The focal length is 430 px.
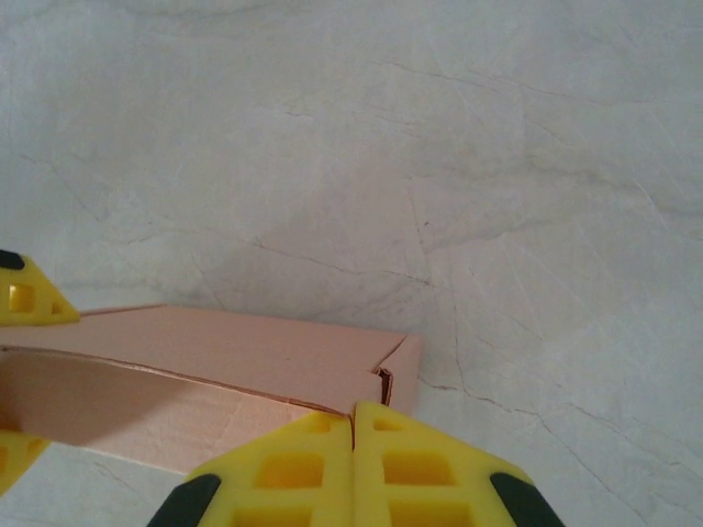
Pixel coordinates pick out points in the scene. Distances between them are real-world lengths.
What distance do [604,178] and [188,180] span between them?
0.232 meters

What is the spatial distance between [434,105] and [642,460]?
202 millimetres

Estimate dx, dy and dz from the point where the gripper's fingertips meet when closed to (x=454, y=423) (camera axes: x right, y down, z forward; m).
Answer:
(0.053, 0.044, 0.123)

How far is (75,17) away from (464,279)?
12.53 inches

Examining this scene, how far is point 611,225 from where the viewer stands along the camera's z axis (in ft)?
0.693

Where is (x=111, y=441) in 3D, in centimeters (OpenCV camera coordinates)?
(-6.8, 5.2, 12.5)

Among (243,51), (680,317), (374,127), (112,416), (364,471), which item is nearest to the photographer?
(364,471)

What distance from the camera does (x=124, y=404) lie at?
12.0 cm

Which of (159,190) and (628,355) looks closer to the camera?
(628,355)

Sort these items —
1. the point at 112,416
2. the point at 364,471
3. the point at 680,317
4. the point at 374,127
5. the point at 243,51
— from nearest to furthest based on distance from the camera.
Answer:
the point at 364,471, the point at 112,416, the point at 680,317, the point at 374,127, the point at 243,51

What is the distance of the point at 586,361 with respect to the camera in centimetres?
20.7

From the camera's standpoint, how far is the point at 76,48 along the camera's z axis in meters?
0.296

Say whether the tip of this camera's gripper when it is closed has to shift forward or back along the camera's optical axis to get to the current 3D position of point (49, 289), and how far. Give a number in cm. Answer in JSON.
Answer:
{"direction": "forward", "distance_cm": 6.8}

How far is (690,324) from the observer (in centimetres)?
19.9

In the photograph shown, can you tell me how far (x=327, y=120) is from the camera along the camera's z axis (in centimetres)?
25.0

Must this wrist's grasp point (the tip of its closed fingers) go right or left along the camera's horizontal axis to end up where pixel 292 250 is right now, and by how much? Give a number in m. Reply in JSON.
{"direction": "left", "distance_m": 0.032}

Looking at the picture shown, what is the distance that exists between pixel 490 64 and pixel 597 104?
0.059 m

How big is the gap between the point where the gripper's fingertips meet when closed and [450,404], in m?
0.139

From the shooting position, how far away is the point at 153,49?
0.282 m

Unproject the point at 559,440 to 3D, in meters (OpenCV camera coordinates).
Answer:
(0.102, 0.084, 0.205)

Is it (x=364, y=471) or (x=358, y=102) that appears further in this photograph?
(x=358, y=102)

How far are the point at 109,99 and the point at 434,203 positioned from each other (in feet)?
0.740

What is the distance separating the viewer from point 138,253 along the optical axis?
26.6 centimetres

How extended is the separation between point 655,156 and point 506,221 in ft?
0.252

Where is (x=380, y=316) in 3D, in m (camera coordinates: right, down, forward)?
(0.018, 0.028, 0.230)

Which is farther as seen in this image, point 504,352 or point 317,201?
point 317,201

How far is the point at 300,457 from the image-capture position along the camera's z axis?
71 millimetres
